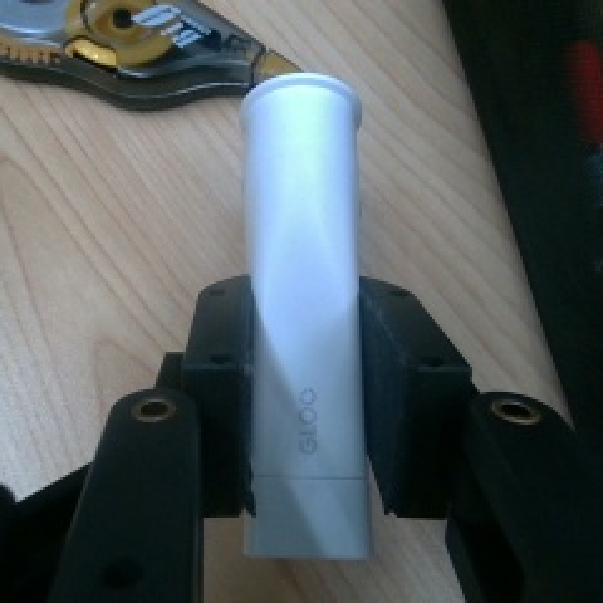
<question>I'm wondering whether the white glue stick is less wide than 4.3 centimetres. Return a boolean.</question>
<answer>true</answer>
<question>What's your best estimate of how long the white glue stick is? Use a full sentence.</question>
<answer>The longest visible dimension of the white glue stick is 8.2 centimetres.</answer>
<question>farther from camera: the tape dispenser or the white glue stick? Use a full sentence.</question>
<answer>As for the tape dispenser and the white glue stick, the farther away is the tape dispenser.</answer>
